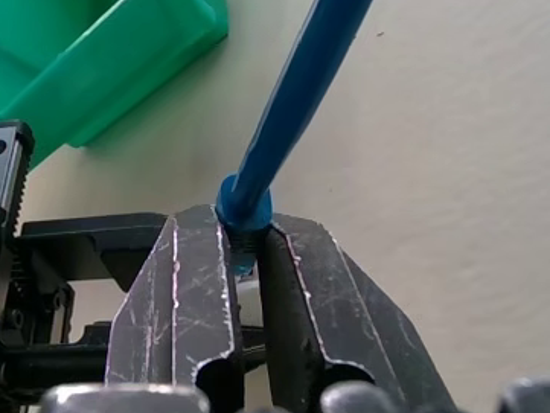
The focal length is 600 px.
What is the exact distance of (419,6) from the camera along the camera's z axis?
0.597 feet

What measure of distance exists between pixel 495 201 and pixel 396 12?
0.235 ft

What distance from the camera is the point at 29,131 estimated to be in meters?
0.168

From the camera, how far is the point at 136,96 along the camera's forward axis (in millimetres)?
254

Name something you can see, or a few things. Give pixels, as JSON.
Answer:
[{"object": "blue cable", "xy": [325, 63]}]

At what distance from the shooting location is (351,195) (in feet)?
0.563

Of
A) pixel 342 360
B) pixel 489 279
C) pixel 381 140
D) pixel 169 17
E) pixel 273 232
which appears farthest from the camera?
pixel 169 17

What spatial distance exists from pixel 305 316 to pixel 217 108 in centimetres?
16.7

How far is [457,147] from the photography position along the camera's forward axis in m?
0.157

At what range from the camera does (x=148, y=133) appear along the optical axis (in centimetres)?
25.4

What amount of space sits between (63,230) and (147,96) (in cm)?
11.4

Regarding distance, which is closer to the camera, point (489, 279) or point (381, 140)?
point (489, 279)

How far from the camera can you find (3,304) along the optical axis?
5.69 inches

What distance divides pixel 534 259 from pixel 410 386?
0.080 meters

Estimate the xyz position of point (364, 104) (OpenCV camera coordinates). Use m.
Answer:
(0.026, -0.030, 0.181)

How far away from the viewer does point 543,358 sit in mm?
126

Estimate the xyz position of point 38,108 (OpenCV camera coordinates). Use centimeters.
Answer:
(-10.0, -4.2, 24.5)

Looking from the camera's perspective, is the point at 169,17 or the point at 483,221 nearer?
the point at 483,221
